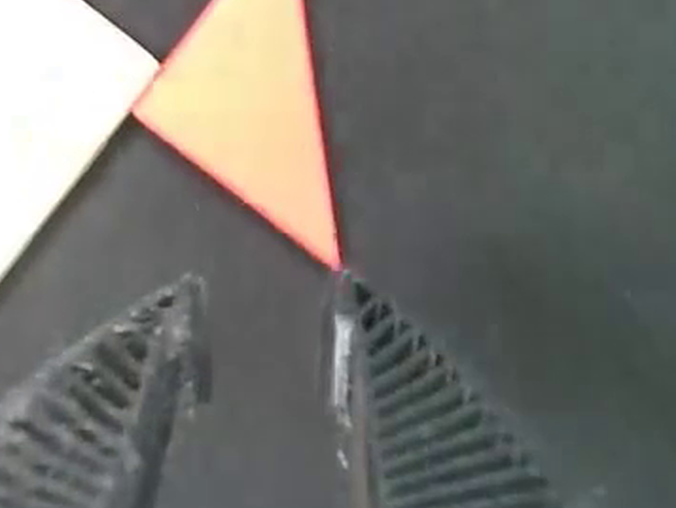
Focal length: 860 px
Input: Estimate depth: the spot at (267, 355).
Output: Approximately 24.0 centimetres
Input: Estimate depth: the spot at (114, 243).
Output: Approximately 22.7 centimetres
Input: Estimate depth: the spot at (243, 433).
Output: Approximately 24.0 centimetres
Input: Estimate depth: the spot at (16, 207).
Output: Approximately 22.0 centimetres
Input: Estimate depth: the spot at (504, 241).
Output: Approximately 25.5 centimetres
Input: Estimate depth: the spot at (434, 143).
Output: Approximately 24.8 centimetres
